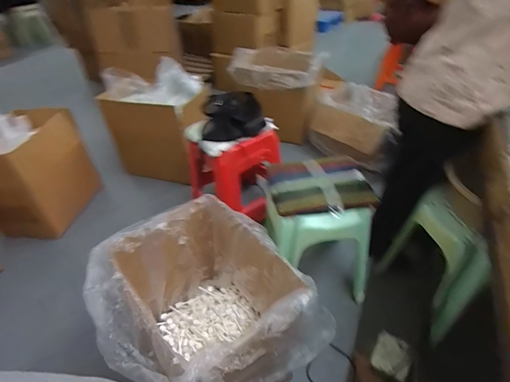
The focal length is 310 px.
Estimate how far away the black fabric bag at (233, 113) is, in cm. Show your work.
Opposite edges: (204, 125), (265, 125)
Real size ~ 24.2 cm
Size in pixels = 265 - 204 = 61 px
Distance from the camera = focal length * real size / size in pixels = 310 * 24.2 / 61 = 123.0 cm
